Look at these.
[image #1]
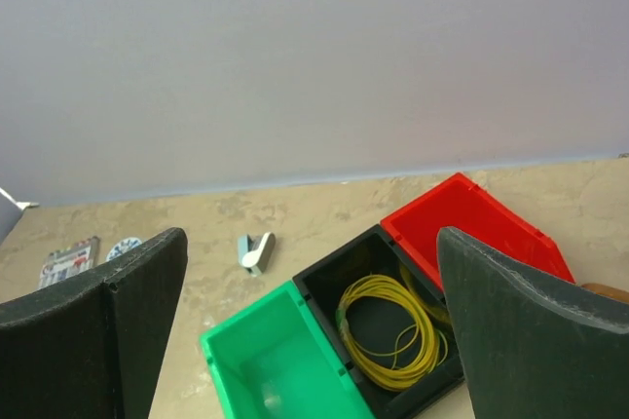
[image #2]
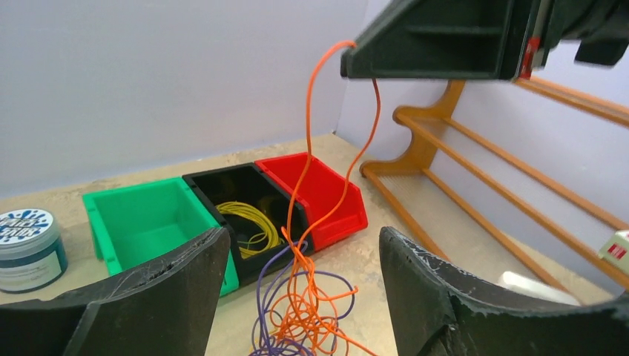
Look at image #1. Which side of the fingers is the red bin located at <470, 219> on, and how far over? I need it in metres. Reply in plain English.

It's 0.198 m right.

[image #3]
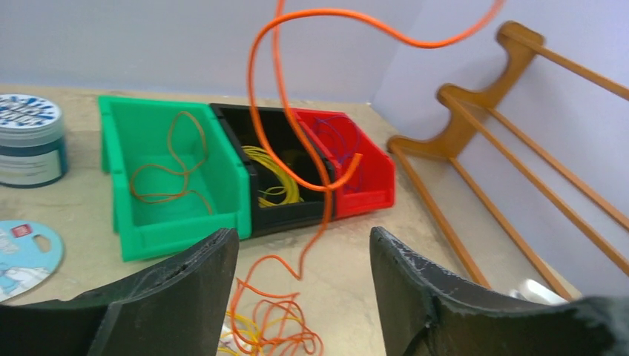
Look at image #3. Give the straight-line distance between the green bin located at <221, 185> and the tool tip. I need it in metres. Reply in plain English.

It's 0.239 m.

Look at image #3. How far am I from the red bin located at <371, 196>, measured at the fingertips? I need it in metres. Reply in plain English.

My estimate: 0.323 m.

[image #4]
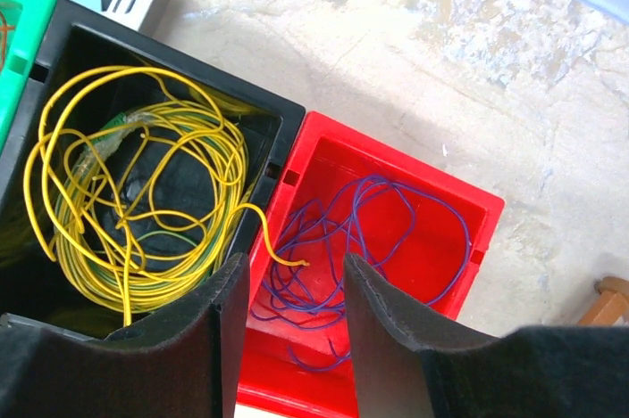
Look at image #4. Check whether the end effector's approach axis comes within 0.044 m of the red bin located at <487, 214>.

no

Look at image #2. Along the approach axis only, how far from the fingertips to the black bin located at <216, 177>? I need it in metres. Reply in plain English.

It's 0.254 m.

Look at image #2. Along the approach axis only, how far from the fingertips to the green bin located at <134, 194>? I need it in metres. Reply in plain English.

0.186 m forward.

